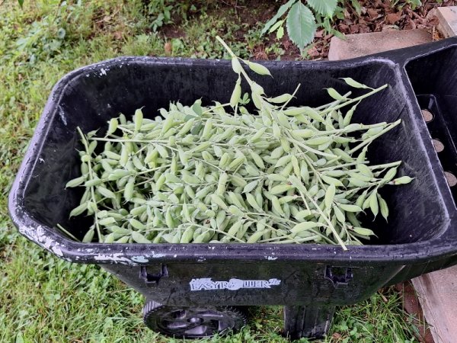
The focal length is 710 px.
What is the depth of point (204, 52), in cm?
212.7
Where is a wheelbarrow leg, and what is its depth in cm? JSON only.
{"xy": [307, 321], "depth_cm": 147.2}
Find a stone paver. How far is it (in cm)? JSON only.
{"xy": [375, 43], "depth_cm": 185.9}
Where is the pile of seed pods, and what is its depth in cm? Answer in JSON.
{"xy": [234, 172], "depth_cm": 132.9}
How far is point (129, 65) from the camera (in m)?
1.461
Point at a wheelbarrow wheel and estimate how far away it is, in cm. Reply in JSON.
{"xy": [193, 320], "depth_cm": 150.0}
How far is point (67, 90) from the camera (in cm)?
140.7
